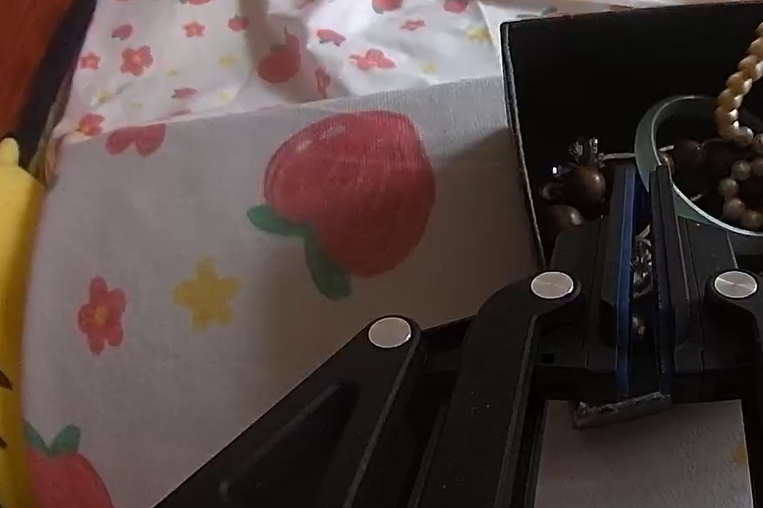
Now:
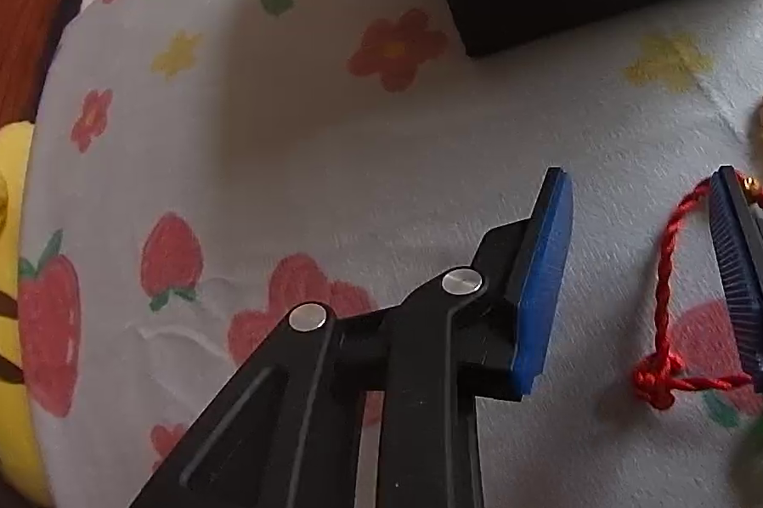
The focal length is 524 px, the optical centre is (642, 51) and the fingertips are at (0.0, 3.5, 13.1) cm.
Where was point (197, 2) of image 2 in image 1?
[226, 226]
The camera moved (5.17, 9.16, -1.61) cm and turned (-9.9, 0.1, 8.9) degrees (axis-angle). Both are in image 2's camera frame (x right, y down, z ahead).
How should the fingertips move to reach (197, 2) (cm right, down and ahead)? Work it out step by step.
Same point in image 1: (226, 226)
Lens distortion: too large to triangulate
Depth by eye ≈ 17.9 cm
Right of the camera ≈ -20.9 cm
Down from the camera ≈ -2.3 cm
Offset = (right, down, depth) - fingertips = (-20.9, -2.3, 17.9) - (0.0, 3.5, 13.1) = (-20.9, -5.8, 4.8) cm
Between the fingers? no
